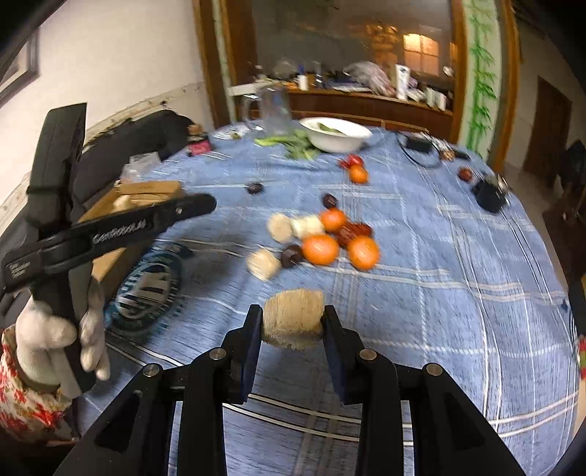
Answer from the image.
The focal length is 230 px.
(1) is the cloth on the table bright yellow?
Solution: no, it's blue
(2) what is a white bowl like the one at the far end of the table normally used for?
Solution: holding or serving food
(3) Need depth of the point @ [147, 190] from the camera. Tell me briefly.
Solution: Around 36.4cm.
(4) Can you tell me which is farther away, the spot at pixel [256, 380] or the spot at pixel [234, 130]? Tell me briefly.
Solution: The spot at pixel [234, 130] is more distant.
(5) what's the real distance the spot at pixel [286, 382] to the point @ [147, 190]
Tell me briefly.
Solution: My estimate is 41.1cm.
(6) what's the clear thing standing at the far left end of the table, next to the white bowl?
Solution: it looks like a clear pitcher.
